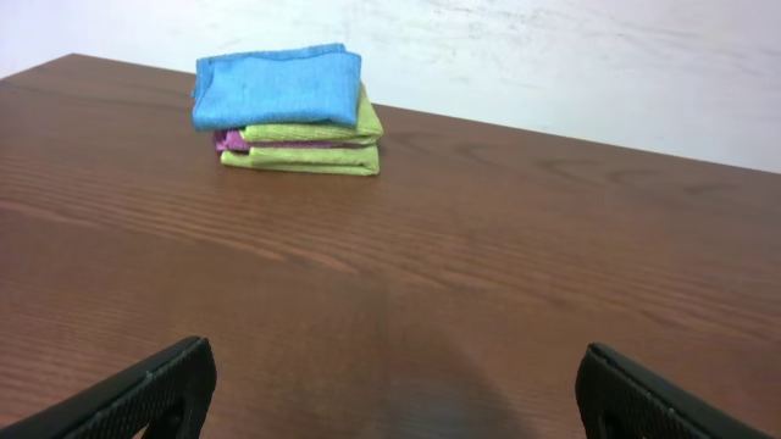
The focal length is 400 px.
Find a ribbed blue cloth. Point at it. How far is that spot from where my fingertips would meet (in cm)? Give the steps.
Where the fingertips would meet: at (389, 360), depth ≈ 9.5 cm
Ribbed blue cloth: at (281, 85), depth ≈ 40.6 cm
Forward = object depth - fingertip depth = 40.6 - 9.5 = 31.1 cm
Right of the fingertips ≈ -11.4 cm
Down from the fingertips ≈ -17.2 cm
Straight-line distance = √(forward² + right² + down²) = √(31.1² + (-11.4)² + (-17.2)²) = 37.3 cm
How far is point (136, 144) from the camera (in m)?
0.431
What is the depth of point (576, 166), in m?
0.527
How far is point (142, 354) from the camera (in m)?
0.247
